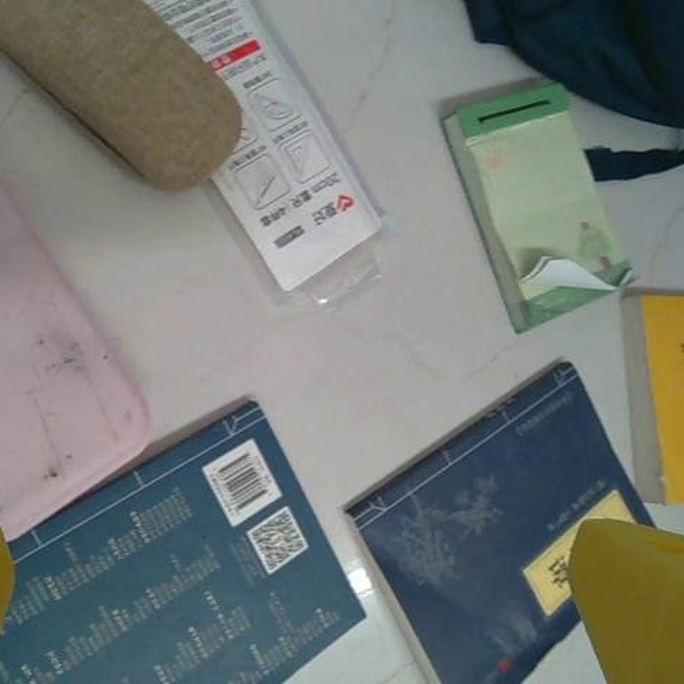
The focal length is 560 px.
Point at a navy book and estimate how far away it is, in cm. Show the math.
Location: (493, 542)
Endpoints: (444, 442), (573, 626)
Span in pixels = √((573 − 444)² + (626 − 442)²) = 225 px
Actual span ≈ 13.6 cm
Distance = focal length × actual span ÷ span in pixels = 560 × 13.6 ÷ 225 = 33.8 cm
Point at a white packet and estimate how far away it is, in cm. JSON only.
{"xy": [287, 171], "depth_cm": 30.9}
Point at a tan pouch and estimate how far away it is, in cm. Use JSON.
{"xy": [109, 79], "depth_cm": 25.1}
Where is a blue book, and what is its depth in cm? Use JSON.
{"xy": [180, 570], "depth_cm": 26.2}
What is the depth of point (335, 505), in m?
0.302
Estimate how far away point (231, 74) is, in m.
0.302
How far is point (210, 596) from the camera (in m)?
0.265
